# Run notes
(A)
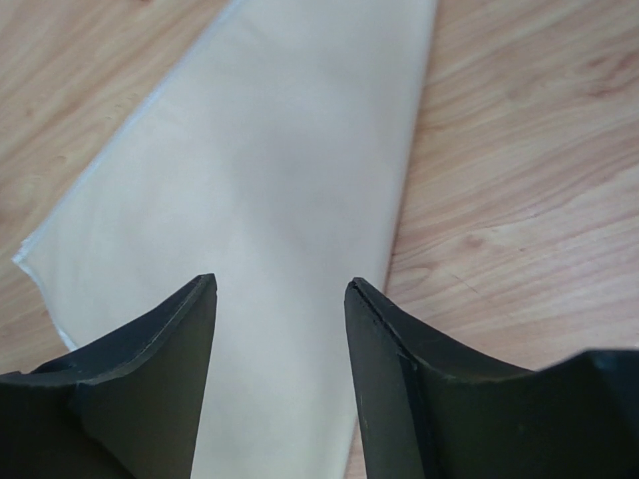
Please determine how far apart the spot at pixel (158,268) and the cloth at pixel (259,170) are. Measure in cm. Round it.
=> Looks like 12 cm.
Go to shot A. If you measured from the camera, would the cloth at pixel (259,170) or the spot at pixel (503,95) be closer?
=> The spot at pixel (503,95).
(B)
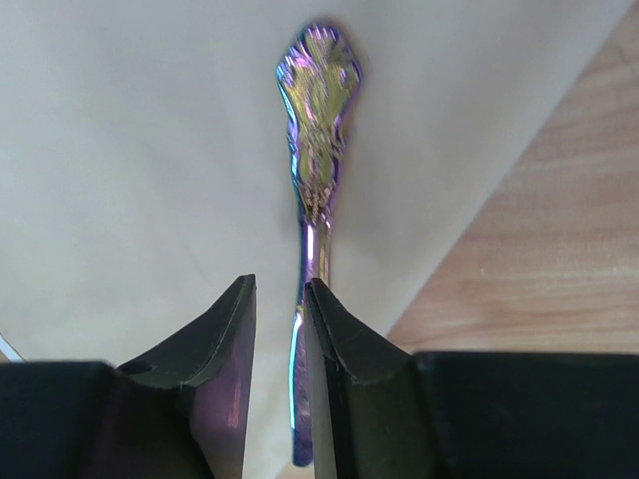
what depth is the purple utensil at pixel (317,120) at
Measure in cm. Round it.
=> I'd say 14 cm.
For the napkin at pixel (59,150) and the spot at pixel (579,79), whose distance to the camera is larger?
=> The napkin at pixel (59,150) lies farther out.
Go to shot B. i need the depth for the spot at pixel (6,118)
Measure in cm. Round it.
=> It's about 16 cm away.
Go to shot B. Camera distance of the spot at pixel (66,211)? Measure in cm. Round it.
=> I'd say 18 cm.
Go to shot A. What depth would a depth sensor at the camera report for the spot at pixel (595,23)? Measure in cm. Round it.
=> Estimated at 22 cm.
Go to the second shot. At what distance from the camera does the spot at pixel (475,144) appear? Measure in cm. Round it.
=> It's 15 cm away.
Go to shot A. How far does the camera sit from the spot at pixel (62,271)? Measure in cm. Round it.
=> It's about 37 cm away.
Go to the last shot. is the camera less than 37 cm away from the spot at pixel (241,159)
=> Yes
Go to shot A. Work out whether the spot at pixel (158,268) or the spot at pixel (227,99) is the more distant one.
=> The spot at pixel (158,268) is farther.
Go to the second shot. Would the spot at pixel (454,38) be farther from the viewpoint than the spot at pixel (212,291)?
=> No
